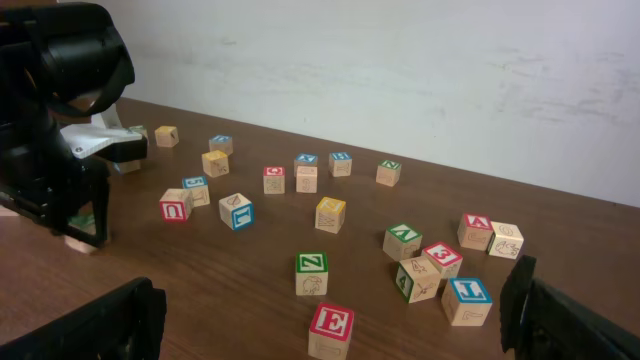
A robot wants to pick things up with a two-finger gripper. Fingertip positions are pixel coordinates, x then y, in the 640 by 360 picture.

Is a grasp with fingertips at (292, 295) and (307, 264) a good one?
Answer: Yes

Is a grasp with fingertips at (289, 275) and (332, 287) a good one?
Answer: Yes

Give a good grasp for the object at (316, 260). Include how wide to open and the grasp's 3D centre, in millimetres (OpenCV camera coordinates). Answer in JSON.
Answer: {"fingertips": [[285, 280], [335, 281]], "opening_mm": 51, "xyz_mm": [-6, 103, 327]}

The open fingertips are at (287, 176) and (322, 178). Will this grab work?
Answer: Yes

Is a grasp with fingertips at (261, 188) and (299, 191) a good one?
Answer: No

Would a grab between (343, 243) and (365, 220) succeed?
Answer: No

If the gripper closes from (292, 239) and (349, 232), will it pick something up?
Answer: No

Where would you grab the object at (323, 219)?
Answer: [[311, 215], [349, 226]]

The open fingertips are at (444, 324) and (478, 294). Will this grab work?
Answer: Yes

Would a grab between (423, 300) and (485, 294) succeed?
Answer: No

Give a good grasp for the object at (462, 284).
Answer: [[433, 307], [491, 309]]

